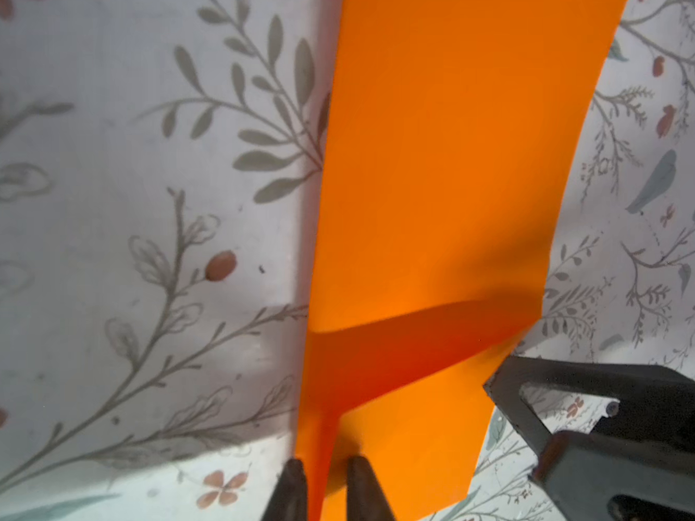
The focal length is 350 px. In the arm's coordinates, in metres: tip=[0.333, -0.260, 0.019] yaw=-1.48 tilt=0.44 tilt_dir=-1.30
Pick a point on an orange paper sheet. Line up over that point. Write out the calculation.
Orange paper sheet: pixel (469, 60)
Going straight down, the gripper lands at: (307, 440)
Gap right in the image ≈ 0.047 m
Gap up in the image ≈ 0.097 m
Image right, in the arm's axes = (cos(yaw), sin(yaw)) = (cos(-1.48), sin(-1.48)) = (0.091, -0.996)
Image up, in the arm's axes = (-sin(yaw), cos(yaw)) = (0.996, 0.091)
Move = gap right × image right + gap up × image up = 0.047 × (0.091, -0.996) + 0.097 × (0.996, 0.091) = (0.101, -0.038) m
Goal = tip + move = (0.333, -0.260) + (0.101, -0.038) = (0.434, -0.298) m
Length of the move = √(0.101² + (-0.038)²) = 0.108 m
Lined up before the move (within 0.02 m)? 0.108 ≥ 0.02, so no
